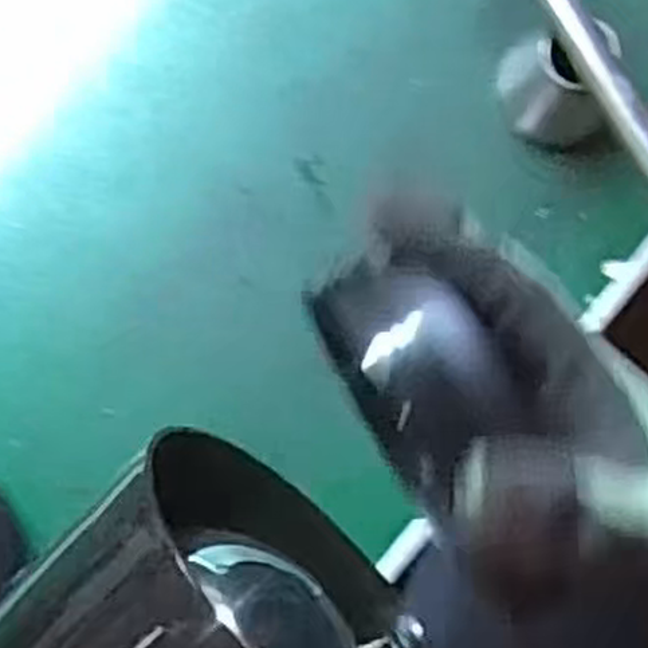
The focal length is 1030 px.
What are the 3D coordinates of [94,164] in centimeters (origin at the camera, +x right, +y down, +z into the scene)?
(-11.8, -8.2, 54.1)

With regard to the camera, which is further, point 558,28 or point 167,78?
point 167,78

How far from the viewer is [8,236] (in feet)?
1.75

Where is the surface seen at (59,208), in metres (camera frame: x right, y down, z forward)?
(-0.136, -0.059, 0.539)

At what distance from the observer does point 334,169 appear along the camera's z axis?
0.55 meters

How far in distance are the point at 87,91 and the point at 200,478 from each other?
0.735ft

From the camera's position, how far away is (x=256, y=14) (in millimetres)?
556

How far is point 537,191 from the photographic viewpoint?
548mm

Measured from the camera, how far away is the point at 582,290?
1.787ft

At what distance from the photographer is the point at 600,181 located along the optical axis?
54.3cm

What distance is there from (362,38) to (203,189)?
11.9 cm

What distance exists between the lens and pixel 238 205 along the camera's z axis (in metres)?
0.55

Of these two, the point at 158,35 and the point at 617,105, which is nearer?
the point at 617,105

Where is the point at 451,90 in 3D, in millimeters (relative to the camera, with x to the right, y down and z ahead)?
(68, -124, 555)

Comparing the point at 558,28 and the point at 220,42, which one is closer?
the point at 558,28

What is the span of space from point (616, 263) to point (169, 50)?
26.1cm

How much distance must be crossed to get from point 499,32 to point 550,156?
0.07m

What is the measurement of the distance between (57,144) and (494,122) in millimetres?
229

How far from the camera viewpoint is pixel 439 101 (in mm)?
555

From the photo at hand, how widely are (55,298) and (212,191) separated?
98 mm

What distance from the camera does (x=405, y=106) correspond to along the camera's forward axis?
0.56m
